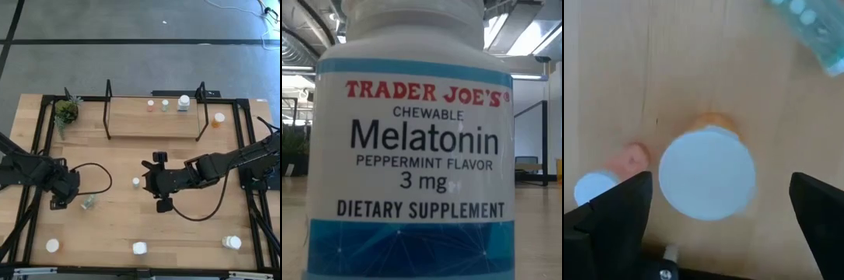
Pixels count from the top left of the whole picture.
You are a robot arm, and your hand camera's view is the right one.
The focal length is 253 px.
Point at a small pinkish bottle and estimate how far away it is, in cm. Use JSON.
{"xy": [603, 183], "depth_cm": 12.7}
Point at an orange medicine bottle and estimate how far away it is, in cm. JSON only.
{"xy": [706, 172], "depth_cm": 11.7}
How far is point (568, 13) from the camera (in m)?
0.162
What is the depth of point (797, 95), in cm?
16.6
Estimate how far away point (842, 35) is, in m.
0.133
